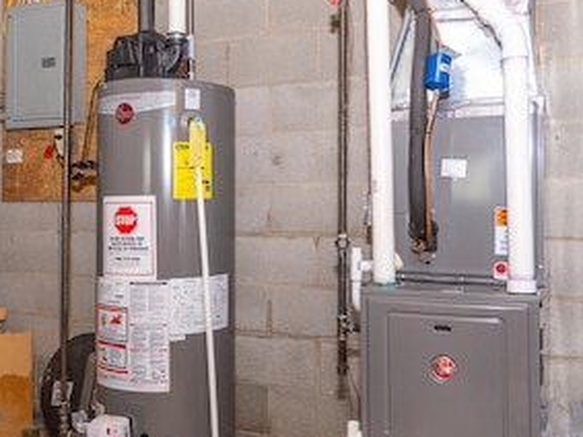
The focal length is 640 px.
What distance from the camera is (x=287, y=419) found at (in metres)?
2.62

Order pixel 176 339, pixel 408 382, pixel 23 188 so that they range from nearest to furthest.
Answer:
pixel 408 382, pixel 176 339, pixel 23 188

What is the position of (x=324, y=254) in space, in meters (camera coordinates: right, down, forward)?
(0.13, 0.15, 2.56)

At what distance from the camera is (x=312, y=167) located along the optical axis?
259 cm

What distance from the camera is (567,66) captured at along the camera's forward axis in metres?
2.22

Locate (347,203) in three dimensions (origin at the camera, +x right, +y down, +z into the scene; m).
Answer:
(0.22, -0.06, 2.49)

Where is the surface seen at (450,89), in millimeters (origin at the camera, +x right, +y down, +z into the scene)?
(465, -374, 1897)

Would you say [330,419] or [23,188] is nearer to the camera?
[330,419]

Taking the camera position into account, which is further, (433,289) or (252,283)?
(252,283)

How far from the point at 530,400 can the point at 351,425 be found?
476 millimetres

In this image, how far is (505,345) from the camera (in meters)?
1.53

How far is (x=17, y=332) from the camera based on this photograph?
10.2 ft

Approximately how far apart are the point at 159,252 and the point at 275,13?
1.19 m

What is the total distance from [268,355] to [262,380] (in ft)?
0.37

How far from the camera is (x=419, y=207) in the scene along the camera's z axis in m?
1.79

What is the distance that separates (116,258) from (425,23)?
3.97 ft

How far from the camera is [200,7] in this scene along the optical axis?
2.82 meters

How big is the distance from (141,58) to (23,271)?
1491mm

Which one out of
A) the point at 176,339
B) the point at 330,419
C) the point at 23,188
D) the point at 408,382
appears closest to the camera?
the point at 408,382

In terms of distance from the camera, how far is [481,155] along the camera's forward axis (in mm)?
1836

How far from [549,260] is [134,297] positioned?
4.64ft

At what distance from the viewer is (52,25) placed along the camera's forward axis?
3063mm

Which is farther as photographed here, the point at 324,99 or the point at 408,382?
the point at 324,99
